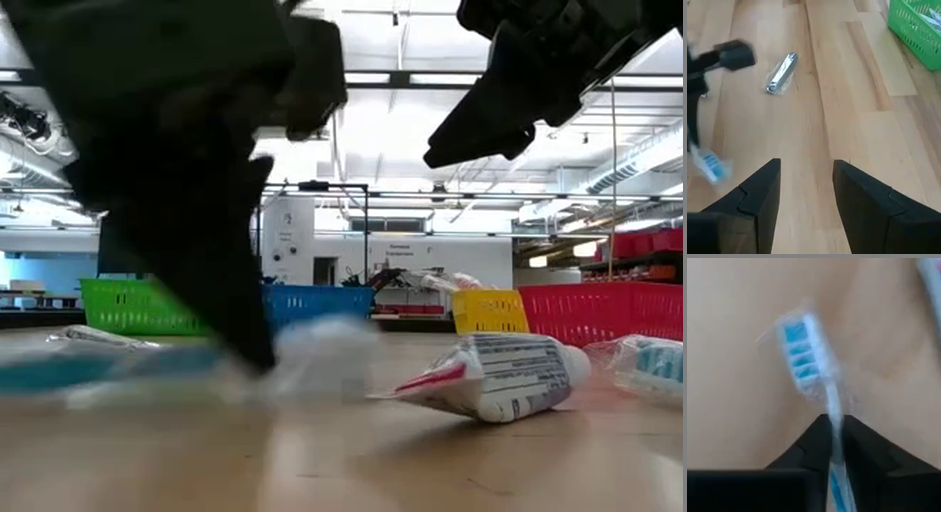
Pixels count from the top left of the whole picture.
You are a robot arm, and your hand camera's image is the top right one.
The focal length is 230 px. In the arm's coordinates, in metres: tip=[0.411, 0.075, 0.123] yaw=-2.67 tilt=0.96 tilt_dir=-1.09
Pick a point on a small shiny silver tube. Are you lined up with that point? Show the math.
Small shiny silver tube: at (782, 72)
Spot straight below the gripper: (802, 226)
Gap right in the picture ≈ -0.023 m
Gap up in the picture ≈ 0.199 m
Picture right, in the arm's axes = (cos(yaw), sin(yaw)) = (cos(-2.67), sin(-2.67)) = (-0.891, -0.454)
Picture up, in the arm's axes = (-sin(yaw), cos(yaw)) = (0.454, -0.891)
Move = gap right × picture right + gap up × picture up = -0.023 × (-0.891, -0.454) + 0.199 × (0.454, -0.891) = (0.111, -0.167) m
Goal = tip + move = (0.411, 0.075) + (0.111, -0.167) = (0.522, -0.092) m
Distance to move = √(0.111² + (-0.167)²) = 0.201 m
Lined up (within 0.02 m)? 0.201 ≥ 0.02, so no
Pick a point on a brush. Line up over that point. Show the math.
Brush: at (696, 152)
Spot straight below the gripper: (802, 226)
Gap right in the picture ≈ -0.114 m
Gap up in the picture ≈ 0.074 m
Picture right, in the arm's axes = (cos(yaw), sin(yaw)) = (cos(-2.67), sin(-2.67)) = (-0.891, -0.454)
Picture up, in the arm's axes = (-sin(yaw), cos(yaw)) = (0.454, -0.891)
Move = gap right × picture right + gap up × picture up = -0.114 × (-0.891, -0.454) + 0.074 × (0.454, -0.891) = (0.135, -0.014) m
Goal = tip + move = (0.411, 0.075) + (0.135, -0.014) = (0.546, 0.061) m
Distance to move = √(0.135² + (-0.014)²) = 0.136 m
Lined up already (within 0.02 m)? 0.136 ≥ 0.02, so no
